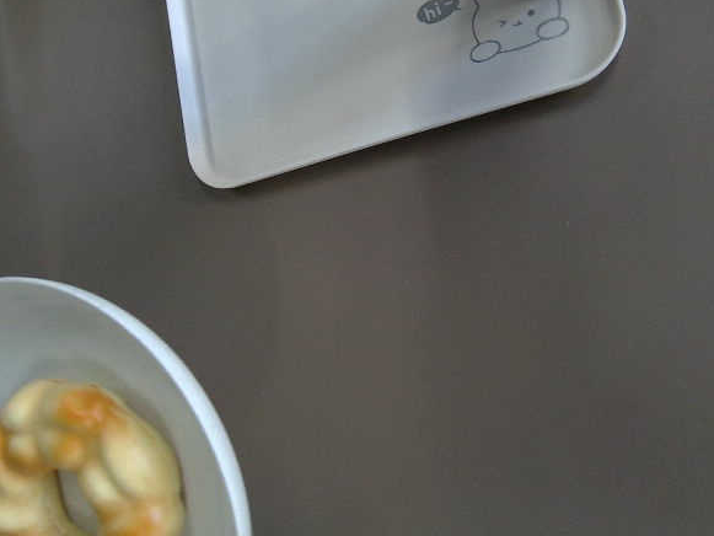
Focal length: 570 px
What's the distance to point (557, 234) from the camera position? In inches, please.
13 in.

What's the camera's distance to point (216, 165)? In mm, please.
435 mm.

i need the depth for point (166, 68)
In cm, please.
46 cm.

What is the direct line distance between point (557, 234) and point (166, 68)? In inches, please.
13 in.

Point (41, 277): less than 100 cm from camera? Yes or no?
Yes.

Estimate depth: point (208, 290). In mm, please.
440 mm.

